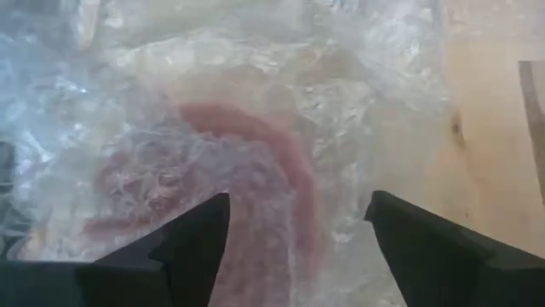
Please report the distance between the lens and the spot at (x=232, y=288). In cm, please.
Roughly 18.0 cm from the viewpoint.
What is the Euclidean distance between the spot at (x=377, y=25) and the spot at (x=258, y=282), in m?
They're about 0.218 m apart.
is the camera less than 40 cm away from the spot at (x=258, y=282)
Yes
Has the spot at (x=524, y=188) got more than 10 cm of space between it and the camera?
Yes
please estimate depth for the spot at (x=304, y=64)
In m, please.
Depth: 0.217 m.
